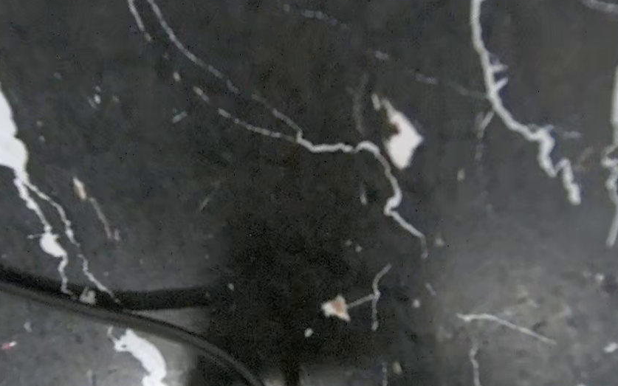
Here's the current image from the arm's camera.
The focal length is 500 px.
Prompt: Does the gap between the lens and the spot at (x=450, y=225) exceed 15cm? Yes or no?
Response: No

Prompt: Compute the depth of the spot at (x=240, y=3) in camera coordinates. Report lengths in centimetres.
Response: 8.1cm

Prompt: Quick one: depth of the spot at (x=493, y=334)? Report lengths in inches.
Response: 3.7in

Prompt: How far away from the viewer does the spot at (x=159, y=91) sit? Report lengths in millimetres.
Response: 84mm

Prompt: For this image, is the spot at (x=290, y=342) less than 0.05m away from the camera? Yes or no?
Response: No

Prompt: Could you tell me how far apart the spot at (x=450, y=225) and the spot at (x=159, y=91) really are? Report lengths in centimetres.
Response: 5.4cm

